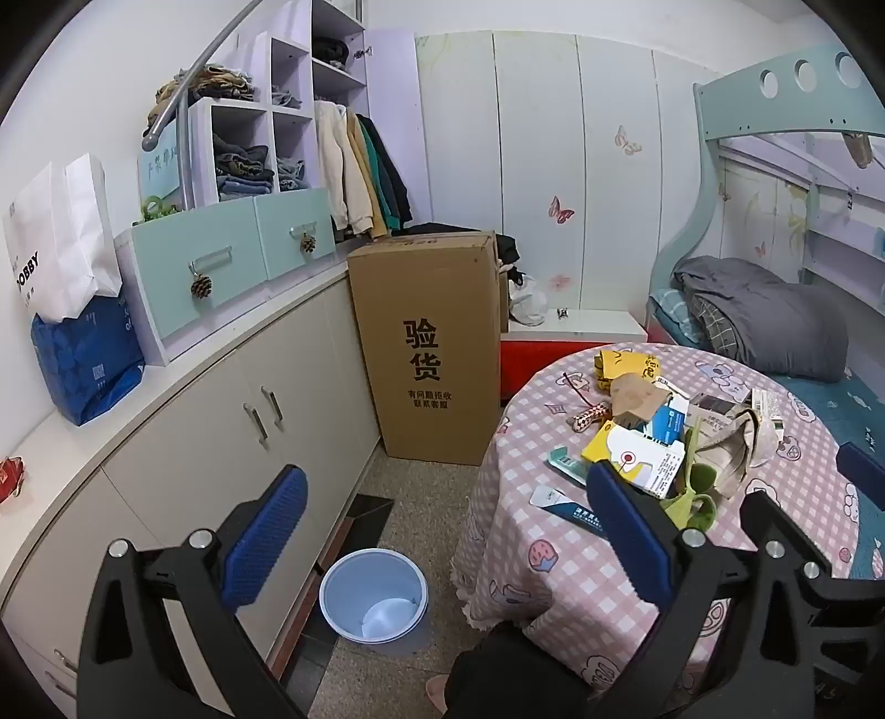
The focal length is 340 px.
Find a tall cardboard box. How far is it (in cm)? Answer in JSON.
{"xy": [425, 293], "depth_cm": 100.0}
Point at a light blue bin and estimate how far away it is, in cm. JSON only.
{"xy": [373, 593], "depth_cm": 78.2}
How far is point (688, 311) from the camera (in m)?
1.23
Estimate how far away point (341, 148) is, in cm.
97.2
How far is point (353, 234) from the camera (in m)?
1.21
